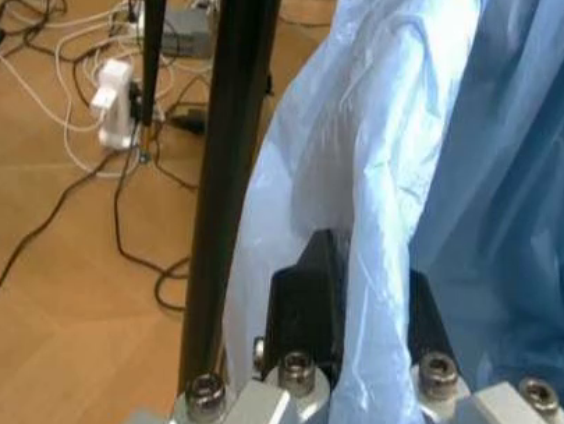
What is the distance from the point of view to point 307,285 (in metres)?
0.110

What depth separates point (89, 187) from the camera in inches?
45.12

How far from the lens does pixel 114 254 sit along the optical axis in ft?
3.417

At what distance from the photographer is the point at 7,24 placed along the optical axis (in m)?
1.473

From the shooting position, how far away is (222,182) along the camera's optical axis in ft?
1.343

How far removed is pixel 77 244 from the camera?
1.036m

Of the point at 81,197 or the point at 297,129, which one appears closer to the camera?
the point at 297,129

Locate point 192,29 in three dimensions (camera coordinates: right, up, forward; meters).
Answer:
(-0.295, 0.452, 1.566)

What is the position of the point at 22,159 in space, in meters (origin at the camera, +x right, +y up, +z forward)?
(-0.639, 0.094, 1.156)

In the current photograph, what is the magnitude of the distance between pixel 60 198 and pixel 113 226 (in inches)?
5.52

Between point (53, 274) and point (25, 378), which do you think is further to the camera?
point (53, 274)

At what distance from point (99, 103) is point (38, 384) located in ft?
1.756

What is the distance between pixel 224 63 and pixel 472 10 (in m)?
0.276

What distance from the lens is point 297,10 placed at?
194.4cm

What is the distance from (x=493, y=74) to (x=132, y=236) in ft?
3.338

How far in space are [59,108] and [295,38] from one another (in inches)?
35.15

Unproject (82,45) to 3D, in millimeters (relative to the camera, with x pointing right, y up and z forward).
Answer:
(-627, 391, 1491)

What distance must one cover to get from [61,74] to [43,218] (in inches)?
18.14

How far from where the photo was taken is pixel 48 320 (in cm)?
91.4

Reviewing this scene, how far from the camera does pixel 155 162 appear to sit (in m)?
1.242

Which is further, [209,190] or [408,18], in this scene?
[209,190]

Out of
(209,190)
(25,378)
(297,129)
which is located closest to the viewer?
(297,129)

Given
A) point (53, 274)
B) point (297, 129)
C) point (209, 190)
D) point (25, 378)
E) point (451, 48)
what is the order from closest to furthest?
1. point (451, 48)
2. point (297, 129)
3. point (209, 190)
4. point (25, 378)
5. point (53, 274)
